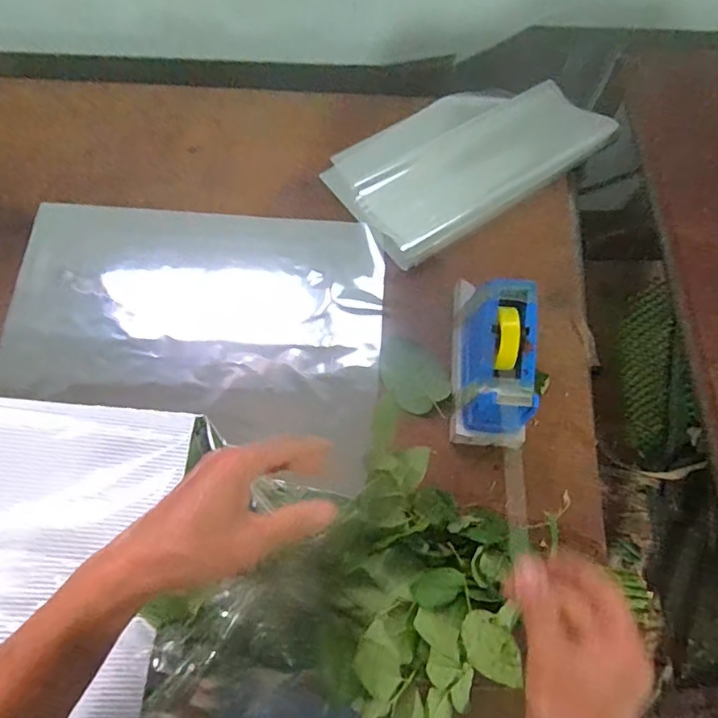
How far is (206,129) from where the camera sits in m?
0.679

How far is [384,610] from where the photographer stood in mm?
427

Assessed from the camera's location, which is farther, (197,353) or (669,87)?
(669,87)

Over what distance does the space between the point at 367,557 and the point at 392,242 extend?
34.5cm

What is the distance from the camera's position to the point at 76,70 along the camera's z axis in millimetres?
883

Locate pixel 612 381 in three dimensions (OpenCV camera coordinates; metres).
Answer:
(0.460, 0.040, 0.965)

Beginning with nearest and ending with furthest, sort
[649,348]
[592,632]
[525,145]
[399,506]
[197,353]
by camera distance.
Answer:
[592,632] < [399,506] < [197,353] < [525,145] < [649,348]

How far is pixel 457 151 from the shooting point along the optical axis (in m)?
0.662

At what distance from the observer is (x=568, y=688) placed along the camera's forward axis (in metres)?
0.311

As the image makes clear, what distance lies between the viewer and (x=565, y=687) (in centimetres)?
31.2

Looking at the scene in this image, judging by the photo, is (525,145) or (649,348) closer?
(525,145)

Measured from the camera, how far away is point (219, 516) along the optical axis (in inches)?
12.35

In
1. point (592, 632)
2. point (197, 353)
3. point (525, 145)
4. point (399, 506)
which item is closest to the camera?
point (592, 632)

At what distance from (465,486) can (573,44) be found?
657 mm

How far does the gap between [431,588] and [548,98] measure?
1.955ft

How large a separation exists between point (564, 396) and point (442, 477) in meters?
0.156

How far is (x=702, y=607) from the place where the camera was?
2.705 ft

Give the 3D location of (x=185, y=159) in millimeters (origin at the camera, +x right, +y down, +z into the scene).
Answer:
(-223, -256, 682)

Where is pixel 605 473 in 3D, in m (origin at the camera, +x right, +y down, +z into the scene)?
(0.428, 0.198, 0.925)

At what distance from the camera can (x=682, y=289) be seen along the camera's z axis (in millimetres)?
574

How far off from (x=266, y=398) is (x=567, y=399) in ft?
1.054

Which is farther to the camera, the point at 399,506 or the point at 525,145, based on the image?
the point at 525,145

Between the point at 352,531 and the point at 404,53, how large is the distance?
0.727 meters
